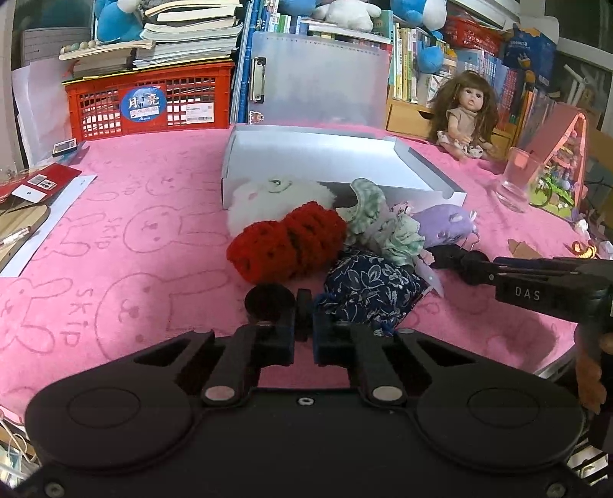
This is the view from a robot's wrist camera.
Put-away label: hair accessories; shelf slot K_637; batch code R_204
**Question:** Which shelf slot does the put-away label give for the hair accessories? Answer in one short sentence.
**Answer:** The label gives shelf slot K_637.

**Question:** Which of the navy floral pouch at x=367, y=287 and pixel x=122, y=136 is the camera farther from?
**Answer:** Pixel x=122, y=136 sits farther back.

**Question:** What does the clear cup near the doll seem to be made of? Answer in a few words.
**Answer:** Clear glass or plastic

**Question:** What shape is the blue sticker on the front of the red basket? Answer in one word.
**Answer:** Round

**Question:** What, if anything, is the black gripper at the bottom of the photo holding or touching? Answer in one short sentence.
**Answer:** It doesn't look like it's gripping anything, though its tips are close to the pile of soft items.

